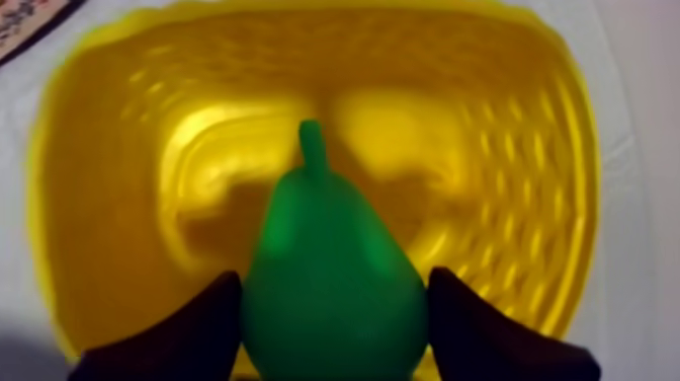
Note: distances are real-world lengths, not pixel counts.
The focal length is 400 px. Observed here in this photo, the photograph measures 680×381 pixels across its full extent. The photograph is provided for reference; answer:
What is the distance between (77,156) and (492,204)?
200mm

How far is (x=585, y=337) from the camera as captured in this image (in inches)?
11.50

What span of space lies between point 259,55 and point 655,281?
386mm

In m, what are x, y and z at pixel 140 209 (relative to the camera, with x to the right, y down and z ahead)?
(-0.104, 0.008, 0.175)

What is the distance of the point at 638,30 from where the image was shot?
0.209 metres

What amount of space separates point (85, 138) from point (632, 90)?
0.337m

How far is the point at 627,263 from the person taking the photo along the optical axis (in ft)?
0.928

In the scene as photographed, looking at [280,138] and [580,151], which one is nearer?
[580,151]

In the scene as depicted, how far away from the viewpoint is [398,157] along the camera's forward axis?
0.221m

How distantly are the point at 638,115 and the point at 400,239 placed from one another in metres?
0.213

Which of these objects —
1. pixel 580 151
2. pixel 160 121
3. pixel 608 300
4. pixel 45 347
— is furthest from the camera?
pixel 608 300

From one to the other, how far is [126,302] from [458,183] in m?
0.186

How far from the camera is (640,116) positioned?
0.791 ft

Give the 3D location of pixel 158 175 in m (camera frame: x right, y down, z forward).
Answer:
(-0.099, -0.008, 0.185)

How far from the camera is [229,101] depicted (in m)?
0.186

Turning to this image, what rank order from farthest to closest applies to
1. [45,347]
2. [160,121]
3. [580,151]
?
[45,347], [160,121], [580,151]

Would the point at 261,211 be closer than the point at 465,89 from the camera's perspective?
No

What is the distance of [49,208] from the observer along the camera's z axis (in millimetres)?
102

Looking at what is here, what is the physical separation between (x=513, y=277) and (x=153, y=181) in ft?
0.631

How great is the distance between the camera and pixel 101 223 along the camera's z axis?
13.7 cm

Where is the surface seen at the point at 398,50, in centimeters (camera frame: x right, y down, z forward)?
(1.9, -5.8, 15.2)

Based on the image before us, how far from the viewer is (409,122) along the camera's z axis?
0.709ft
